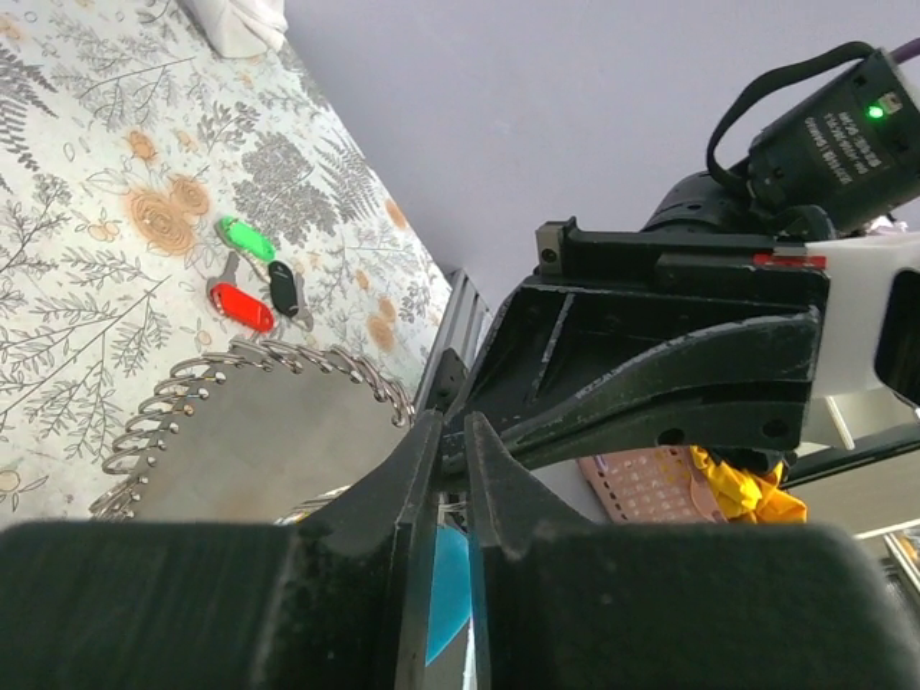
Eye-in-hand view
I need the red plastic-headed key near (240, 308) lined up with the gripper without moving the gripper. Should I move it left or right, as it appears in the image?
right

Going sideways, which direction moves the gripper toward the green key near (240, 236): right or left?
left

